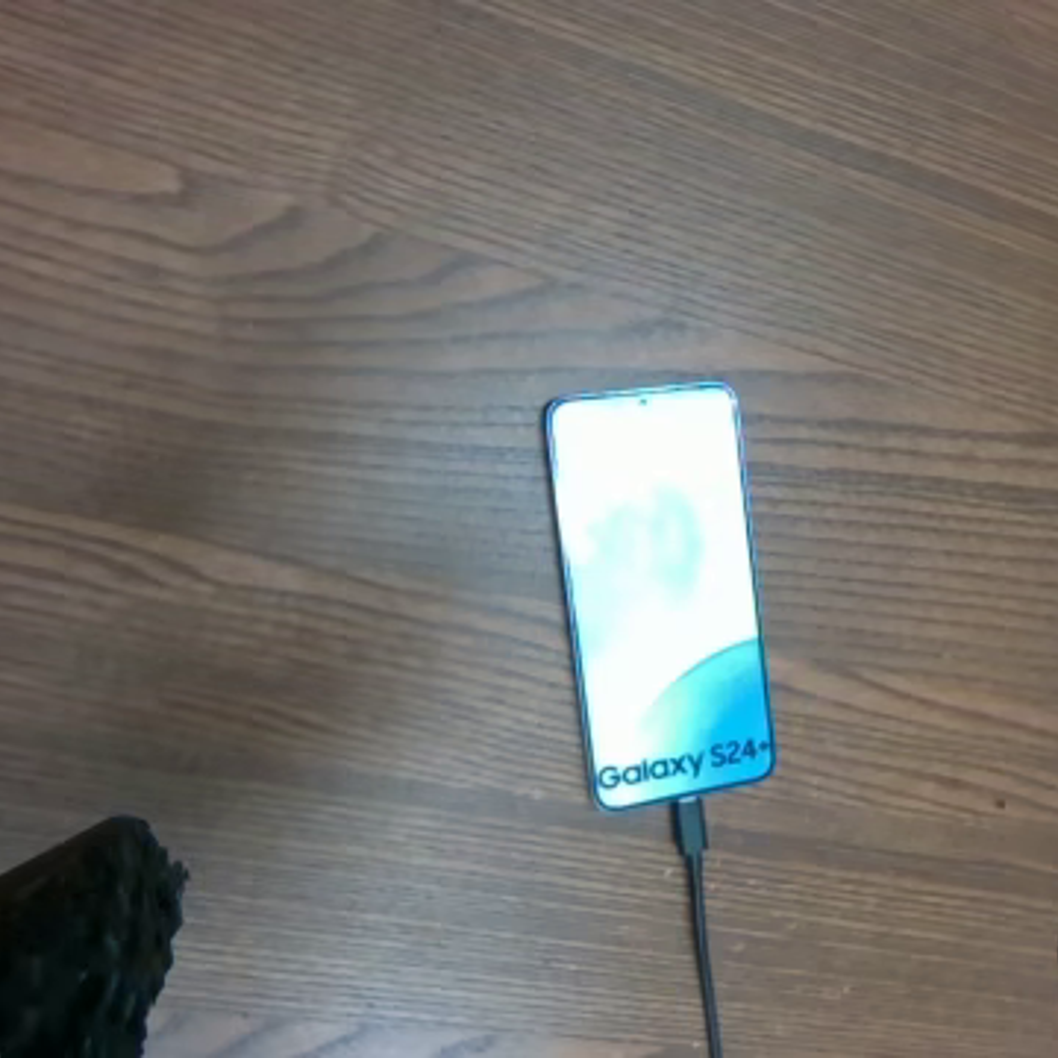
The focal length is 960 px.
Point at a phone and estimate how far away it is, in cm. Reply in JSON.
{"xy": [645, 442], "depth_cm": 36.0}
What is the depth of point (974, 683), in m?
0.413
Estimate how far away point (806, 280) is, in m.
0.387
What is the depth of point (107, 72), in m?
0.316
